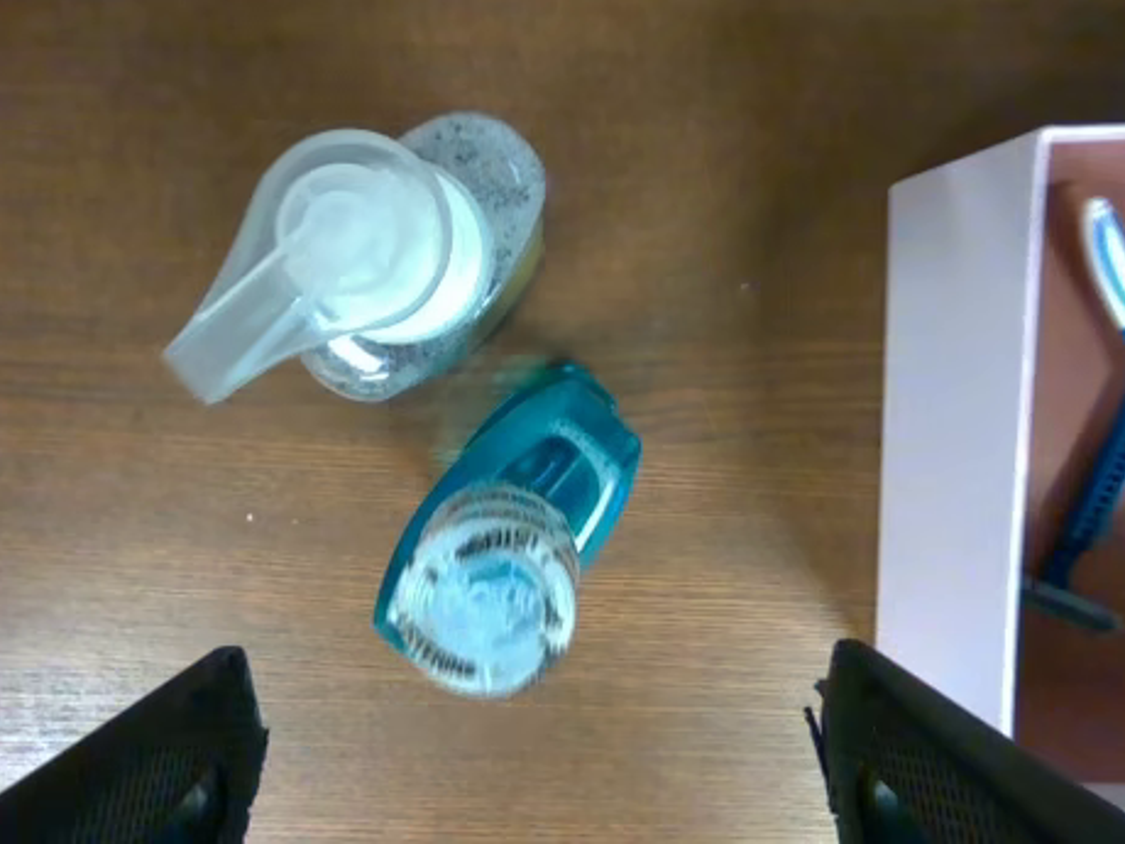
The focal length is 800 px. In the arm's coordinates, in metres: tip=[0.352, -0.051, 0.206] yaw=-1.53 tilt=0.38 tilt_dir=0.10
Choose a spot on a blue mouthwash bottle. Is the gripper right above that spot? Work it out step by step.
Blue mouthwash bottle: at (509, 527)
Spot straight below the gripper: (547, 585)
Gap right in the picture ≈ -0.007 m
Gap up in the picture ≈ 0.009 m
Picture right, in the arm's axes = (cos(yaw), sin(yaw)) = (cos(-1.53), sin(-1.53)) = (0.041, -0.999)
Picture up, in the arm's axes = (-sin(yaw), cos(yaw)) = (0.999, 0.041)
Move = gap right × picture right + gap up × picture up = -0.007 × (0.041, -0.999) + 0.009 × (0.999, 0.041) = (0.009, 0.007) m
New position = tip + move = (0.352, -0.051) + (0.009, 0.007) = (0.361, -0.044) m
Distance to move = √(0.009² + 0.007²) = 0.011 m
Lined up (within 0.02 m)? 0.011 < 0.02, so yes
